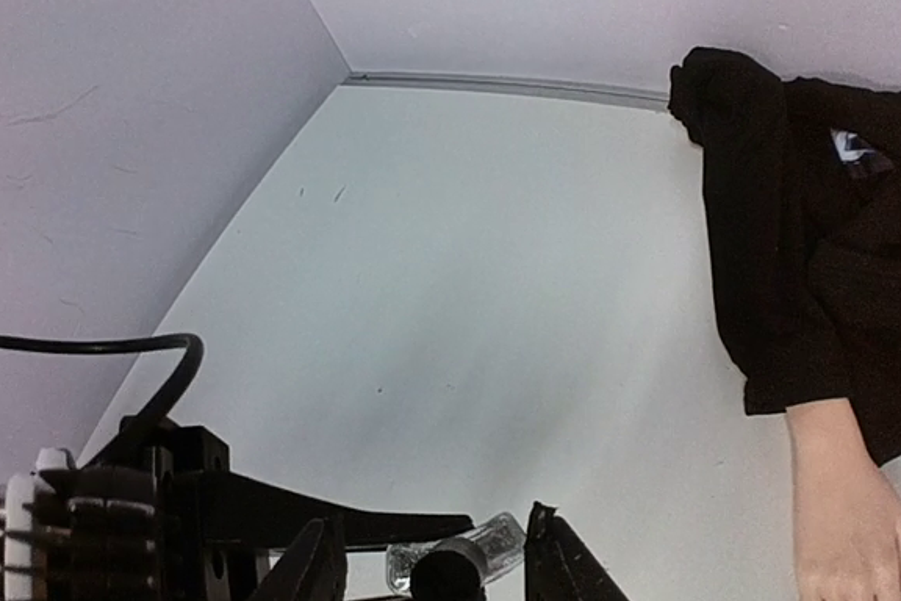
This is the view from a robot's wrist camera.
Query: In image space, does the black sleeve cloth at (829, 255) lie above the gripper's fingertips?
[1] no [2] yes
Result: [2] yes
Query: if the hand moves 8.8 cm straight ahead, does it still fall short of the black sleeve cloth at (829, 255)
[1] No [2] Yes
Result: [2] Yes
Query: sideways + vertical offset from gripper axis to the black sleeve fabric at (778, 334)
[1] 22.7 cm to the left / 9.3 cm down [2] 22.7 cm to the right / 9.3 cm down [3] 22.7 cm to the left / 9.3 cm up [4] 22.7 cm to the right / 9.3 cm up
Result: [2] 22.7 cm to the right / 9.3 cm down
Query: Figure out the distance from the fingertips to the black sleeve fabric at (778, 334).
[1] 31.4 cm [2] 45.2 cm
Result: [1] 31.4 cm
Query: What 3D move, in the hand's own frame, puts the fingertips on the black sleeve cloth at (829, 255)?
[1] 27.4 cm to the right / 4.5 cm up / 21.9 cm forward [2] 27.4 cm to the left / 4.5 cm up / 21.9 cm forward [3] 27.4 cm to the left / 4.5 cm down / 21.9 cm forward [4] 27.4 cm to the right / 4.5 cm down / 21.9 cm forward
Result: [4] 27.4 cm to the right / 4.5 cm down / 21.9 cm forward
